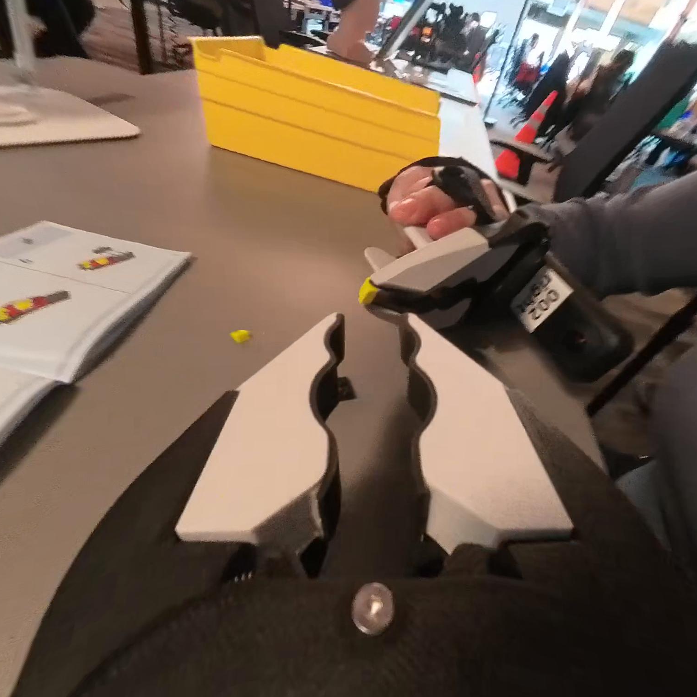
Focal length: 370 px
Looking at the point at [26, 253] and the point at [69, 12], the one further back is the point at [69, 12].
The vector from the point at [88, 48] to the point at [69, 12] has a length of 1.2 m.
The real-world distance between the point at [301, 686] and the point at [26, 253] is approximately 0.3 m.
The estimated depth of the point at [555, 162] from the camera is 4.2 m.
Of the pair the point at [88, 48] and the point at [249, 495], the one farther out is the point at [88, 48].
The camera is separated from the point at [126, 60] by 3.4 m.
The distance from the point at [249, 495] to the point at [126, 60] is 4.6 m.
